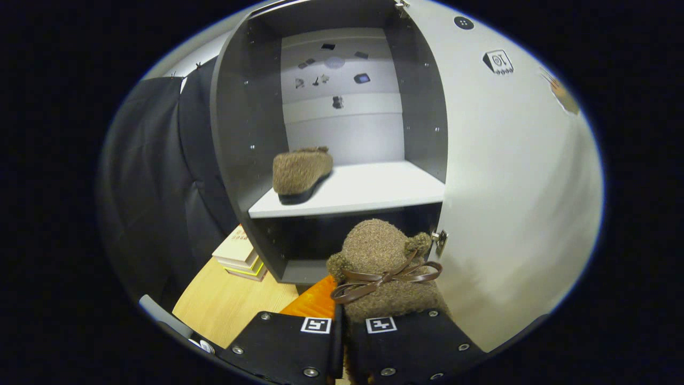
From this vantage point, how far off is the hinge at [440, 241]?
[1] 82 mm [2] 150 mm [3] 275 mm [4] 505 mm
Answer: 3
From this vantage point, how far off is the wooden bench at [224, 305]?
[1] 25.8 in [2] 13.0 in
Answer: 2
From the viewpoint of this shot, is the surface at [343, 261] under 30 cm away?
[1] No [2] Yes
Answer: 2
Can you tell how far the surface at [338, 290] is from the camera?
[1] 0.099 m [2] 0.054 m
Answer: 1
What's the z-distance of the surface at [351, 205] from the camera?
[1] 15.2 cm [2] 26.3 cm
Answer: 2
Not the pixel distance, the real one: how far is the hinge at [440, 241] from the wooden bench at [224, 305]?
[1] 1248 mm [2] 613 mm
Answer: 2
